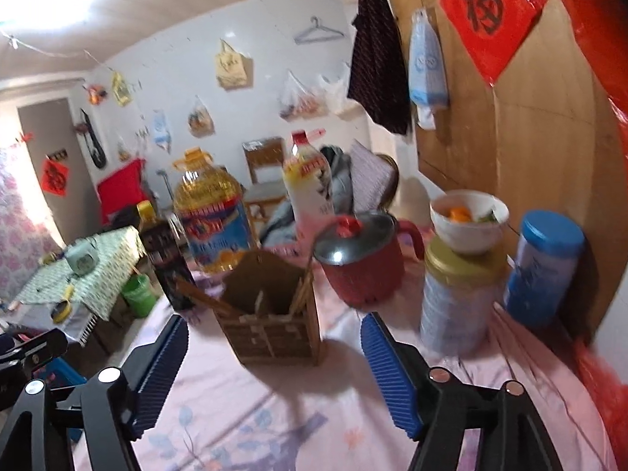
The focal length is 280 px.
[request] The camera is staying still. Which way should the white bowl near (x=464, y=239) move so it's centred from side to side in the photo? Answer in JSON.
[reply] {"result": "left"}
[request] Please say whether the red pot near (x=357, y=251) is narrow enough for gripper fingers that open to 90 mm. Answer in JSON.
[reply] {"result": false}
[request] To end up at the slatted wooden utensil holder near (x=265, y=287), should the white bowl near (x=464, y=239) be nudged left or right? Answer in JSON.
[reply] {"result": "left"}
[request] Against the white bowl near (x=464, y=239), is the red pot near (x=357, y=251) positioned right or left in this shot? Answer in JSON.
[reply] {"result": "left"}
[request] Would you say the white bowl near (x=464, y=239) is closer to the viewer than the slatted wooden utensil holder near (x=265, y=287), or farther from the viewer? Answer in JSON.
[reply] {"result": "closer"}
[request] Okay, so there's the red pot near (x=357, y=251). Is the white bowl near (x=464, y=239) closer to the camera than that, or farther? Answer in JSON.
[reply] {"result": "closer"}
